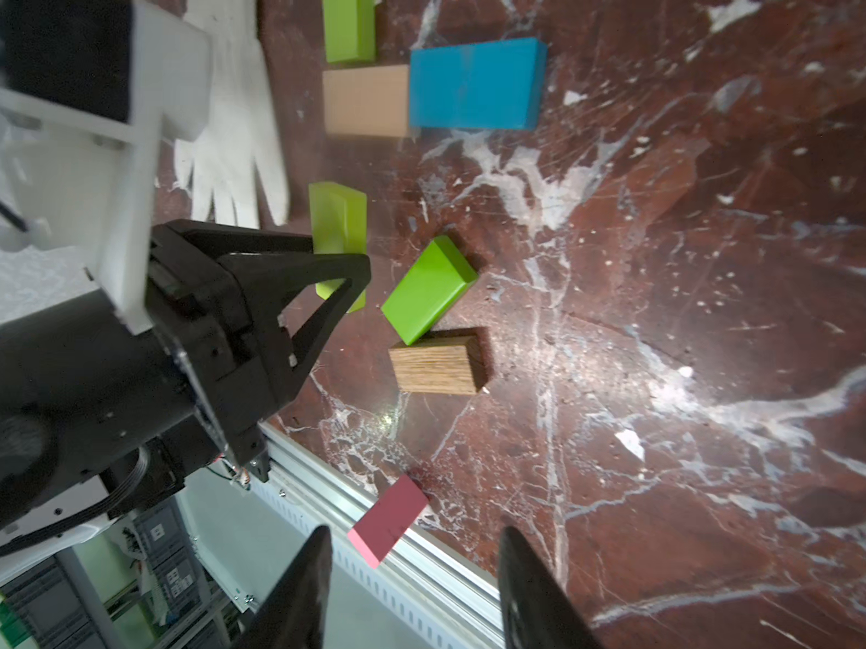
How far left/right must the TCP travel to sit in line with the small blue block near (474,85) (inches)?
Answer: Should be 1 inch right.
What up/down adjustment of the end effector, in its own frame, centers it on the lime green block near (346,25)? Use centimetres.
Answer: Go 13 centimetres up.
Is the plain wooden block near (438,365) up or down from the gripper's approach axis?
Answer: It's down in the gripper's frame.
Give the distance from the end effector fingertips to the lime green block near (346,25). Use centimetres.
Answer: Approximately 22 centimetres.
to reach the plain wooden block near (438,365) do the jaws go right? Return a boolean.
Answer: true
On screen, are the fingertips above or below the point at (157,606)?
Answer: In the camera image, the fingertips are above the point at (157,606).
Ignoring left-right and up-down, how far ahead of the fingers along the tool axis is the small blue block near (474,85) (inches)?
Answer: 5 inches in the pointing direction.
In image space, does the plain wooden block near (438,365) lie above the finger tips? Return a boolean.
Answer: True.
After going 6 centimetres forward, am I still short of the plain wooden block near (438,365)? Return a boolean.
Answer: true
